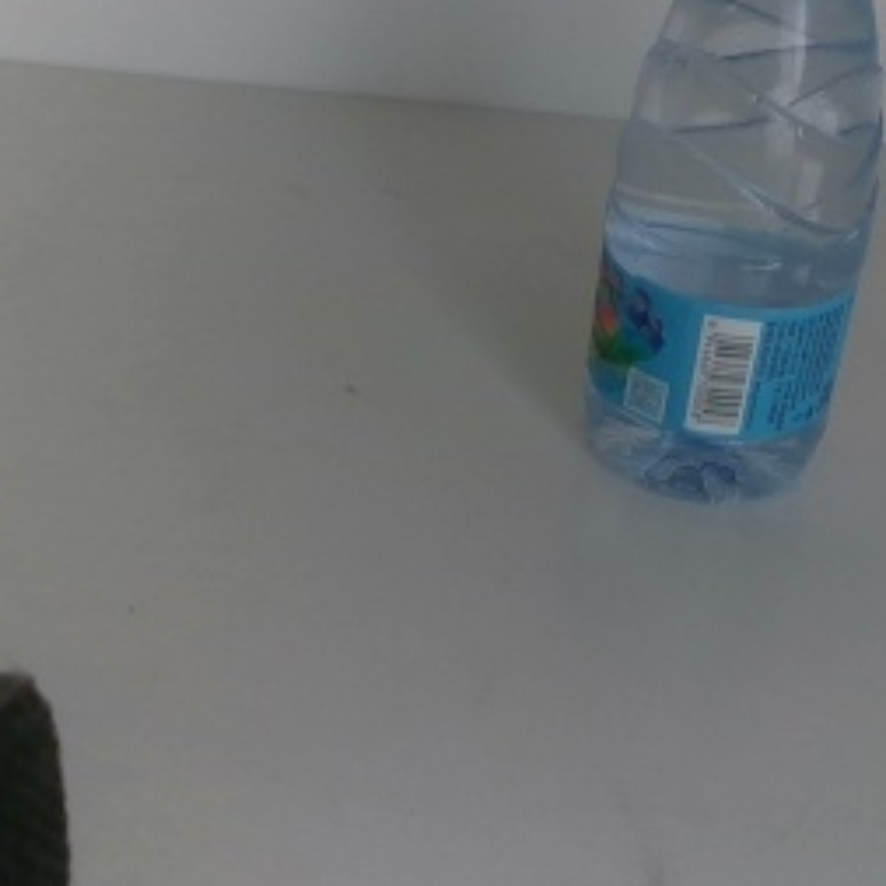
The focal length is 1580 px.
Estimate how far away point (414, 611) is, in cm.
37.4
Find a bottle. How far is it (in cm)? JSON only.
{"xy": [740, 201], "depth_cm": 37.7}
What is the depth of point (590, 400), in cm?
43.0
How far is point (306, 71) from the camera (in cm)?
63.5
